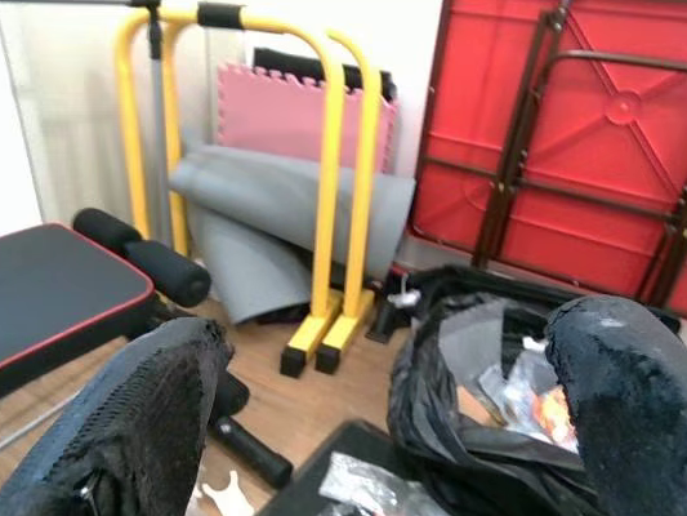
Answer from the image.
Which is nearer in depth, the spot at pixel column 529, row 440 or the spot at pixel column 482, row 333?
The spot at pixel column 529, row 440.

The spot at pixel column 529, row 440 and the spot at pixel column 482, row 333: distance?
23.6 cm.

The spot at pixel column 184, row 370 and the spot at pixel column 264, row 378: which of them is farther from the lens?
The spot at pixel column 264, row 378.

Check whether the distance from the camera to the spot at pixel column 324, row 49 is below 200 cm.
Yep.

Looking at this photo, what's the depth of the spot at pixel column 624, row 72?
108.1 cm.

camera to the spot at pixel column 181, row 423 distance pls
7.8 cm.

